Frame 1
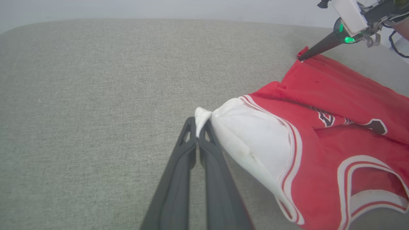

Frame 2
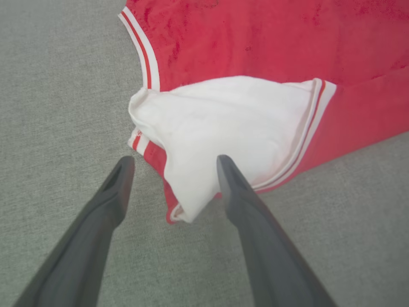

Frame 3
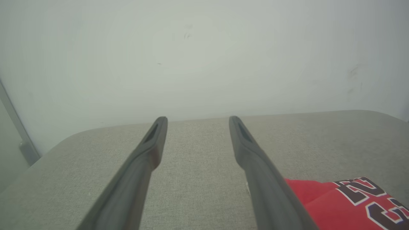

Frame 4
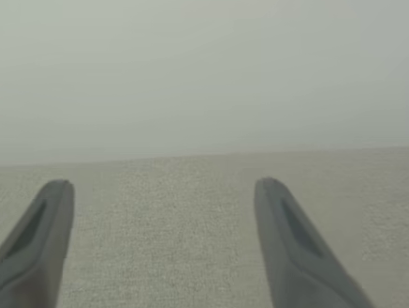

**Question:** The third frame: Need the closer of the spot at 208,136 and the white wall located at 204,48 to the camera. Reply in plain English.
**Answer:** The spot at 208,136 is the nearer one.

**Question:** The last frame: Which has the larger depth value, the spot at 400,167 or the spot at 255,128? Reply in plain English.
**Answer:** Looks like the spot at 255,128.

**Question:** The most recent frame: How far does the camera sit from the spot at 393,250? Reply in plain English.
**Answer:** It's about 32.6 centimetres away.

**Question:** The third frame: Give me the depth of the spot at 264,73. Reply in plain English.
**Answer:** 62.6 centimetres or so.

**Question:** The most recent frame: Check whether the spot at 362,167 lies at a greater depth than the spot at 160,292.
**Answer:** yes

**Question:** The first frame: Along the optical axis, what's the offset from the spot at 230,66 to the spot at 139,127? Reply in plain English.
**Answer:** That's about -8.4 centimetres.

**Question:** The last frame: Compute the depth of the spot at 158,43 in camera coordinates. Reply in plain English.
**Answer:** 57.6 centimetres.

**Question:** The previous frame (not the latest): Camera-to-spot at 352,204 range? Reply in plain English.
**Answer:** Roughly 19.8 centimetres from the viewpoint.

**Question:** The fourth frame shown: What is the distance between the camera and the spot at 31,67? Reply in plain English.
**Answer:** Approximately 57.4 centimetres.

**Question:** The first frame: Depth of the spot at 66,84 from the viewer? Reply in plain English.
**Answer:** It's 21.7 centimetres away.

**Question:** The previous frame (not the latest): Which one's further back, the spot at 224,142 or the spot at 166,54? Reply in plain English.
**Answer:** Looks like the spot at 166,54.

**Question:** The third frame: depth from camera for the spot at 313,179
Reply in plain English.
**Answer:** Looks like 26.6 centimetres.

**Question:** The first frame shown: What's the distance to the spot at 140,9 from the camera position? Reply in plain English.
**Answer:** Its depth is about 48.3 centimetres.

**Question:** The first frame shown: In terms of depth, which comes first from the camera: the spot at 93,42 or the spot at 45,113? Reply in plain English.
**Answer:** The spot at 45,113 is closer.

